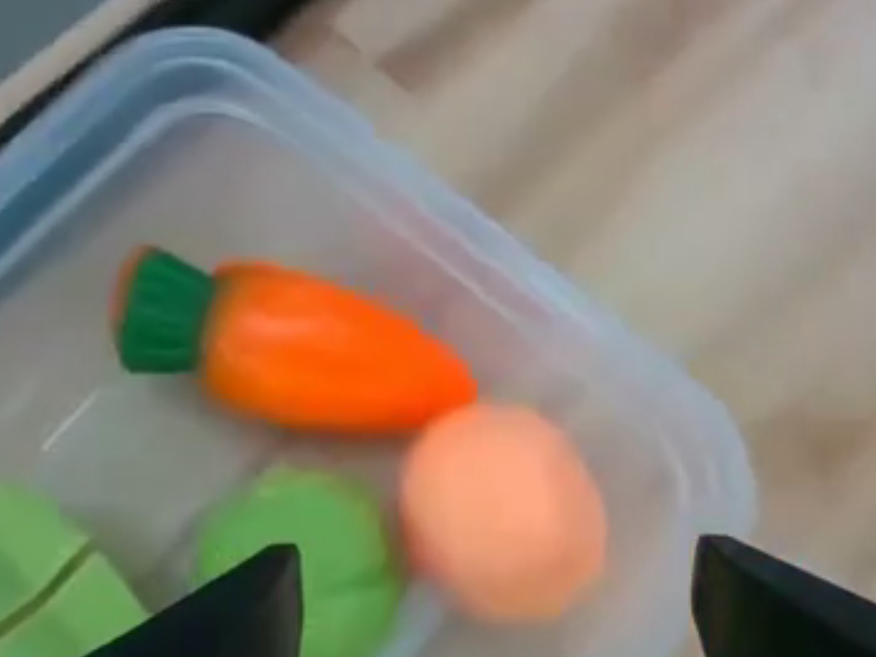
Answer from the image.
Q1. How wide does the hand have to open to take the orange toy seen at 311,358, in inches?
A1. Roughly 1.4 inches

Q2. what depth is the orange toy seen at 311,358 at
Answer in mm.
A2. Roughly 189 millimeters

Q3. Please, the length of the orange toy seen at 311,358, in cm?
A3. Roughly 9.0 centimeters

